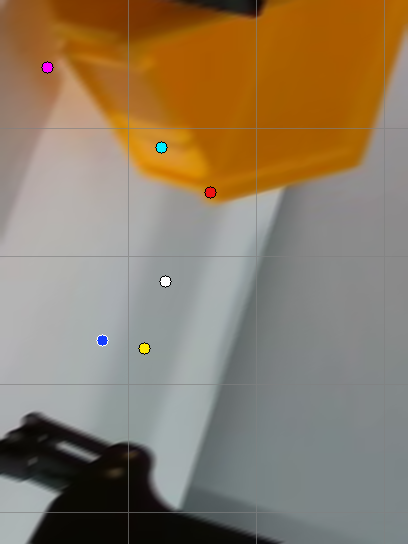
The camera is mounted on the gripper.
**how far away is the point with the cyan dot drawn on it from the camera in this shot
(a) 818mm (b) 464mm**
b

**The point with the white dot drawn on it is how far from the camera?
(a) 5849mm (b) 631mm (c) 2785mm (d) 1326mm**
b

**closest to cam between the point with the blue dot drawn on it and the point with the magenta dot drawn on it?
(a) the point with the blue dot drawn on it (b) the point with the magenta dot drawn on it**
b

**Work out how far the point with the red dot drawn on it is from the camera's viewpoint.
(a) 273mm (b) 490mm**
b

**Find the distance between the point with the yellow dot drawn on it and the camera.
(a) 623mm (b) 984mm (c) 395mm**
a

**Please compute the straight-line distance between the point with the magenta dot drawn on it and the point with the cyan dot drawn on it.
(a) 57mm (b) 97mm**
a

